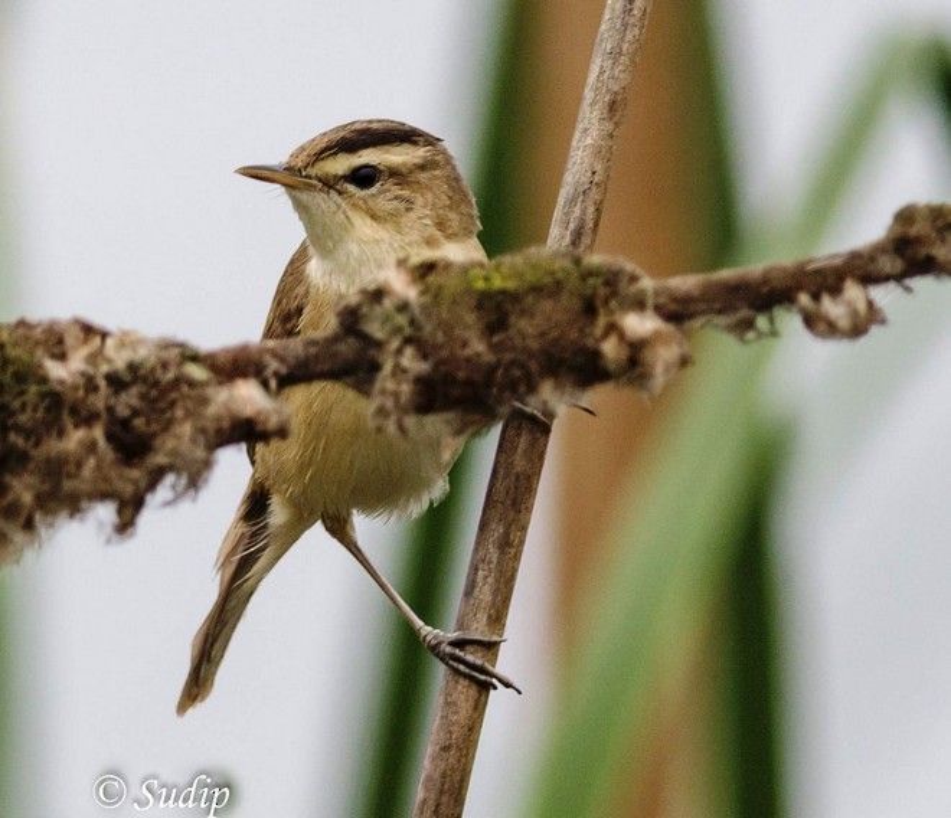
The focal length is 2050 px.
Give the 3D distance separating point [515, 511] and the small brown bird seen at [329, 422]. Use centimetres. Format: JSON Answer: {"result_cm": 7.9}
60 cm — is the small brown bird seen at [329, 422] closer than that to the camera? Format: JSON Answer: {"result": true}
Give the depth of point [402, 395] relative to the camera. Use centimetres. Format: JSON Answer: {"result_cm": 24.9}
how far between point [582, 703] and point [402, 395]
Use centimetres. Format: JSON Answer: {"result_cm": 4.3}
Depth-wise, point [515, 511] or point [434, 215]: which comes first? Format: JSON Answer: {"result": "point [515, 511]"}
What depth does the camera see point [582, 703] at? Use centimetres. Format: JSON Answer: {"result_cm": 24.4}
